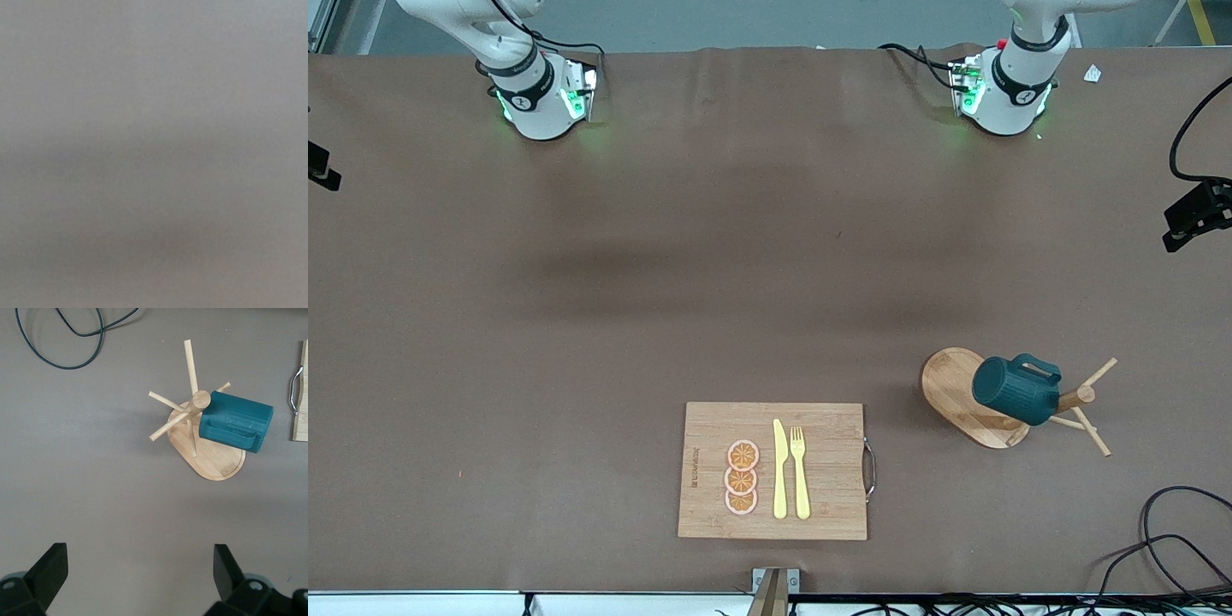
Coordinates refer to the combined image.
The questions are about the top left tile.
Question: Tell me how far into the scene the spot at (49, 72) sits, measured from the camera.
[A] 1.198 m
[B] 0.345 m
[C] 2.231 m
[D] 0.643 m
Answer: D

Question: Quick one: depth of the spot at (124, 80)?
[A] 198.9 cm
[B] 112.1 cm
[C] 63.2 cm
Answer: C

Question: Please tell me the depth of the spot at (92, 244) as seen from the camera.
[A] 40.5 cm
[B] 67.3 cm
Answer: B

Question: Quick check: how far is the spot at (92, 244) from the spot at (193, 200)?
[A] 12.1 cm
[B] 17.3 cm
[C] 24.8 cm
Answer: A

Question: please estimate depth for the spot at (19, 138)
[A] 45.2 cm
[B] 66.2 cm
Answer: B

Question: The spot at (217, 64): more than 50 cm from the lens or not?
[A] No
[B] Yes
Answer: B

